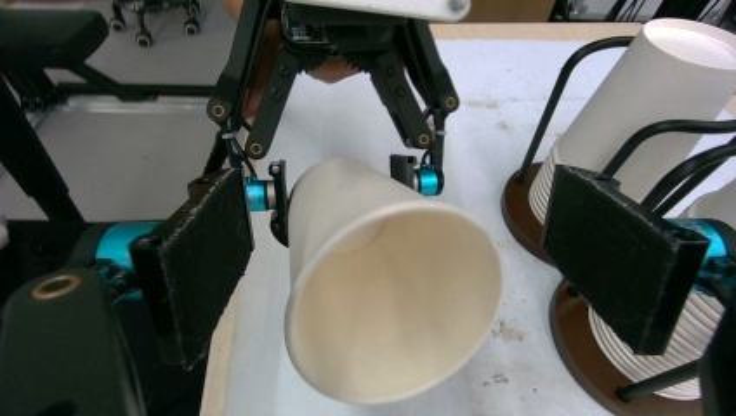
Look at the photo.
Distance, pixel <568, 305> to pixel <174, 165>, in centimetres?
roughly 130.4 centimeters
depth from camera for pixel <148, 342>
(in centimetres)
roughly 35.3 centimeters
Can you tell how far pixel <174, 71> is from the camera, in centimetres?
roughly 164.0 centimeters
